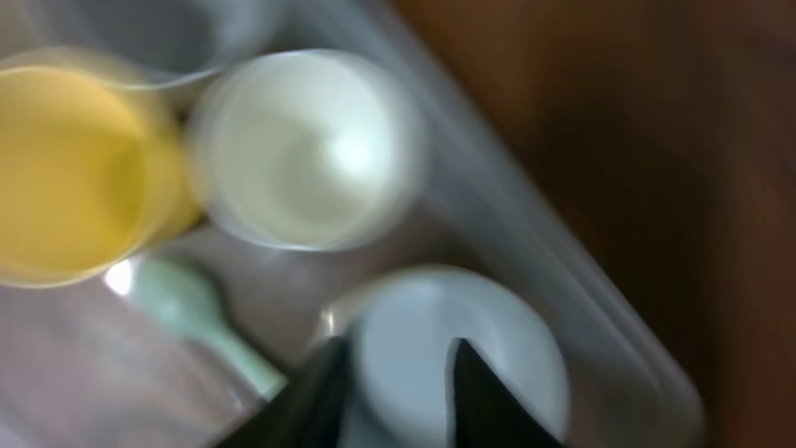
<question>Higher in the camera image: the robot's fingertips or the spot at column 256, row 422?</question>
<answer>the robot's fingertips</answer>
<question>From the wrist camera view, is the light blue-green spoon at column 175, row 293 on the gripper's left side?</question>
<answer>yes</answer>
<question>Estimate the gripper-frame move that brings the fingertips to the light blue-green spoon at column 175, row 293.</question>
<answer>125mm left, 61mm down, 119mm forward</answer>
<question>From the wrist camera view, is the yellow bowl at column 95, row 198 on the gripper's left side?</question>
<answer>yes</answer>
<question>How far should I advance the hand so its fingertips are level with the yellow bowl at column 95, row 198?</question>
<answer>105mm</answer>
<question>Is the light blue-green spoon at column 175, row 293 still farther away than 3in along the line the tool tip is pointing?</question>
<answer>yes</answer>
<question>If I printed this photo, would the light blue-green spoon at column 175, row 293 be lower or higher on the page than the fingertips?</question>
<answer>higher</answer>
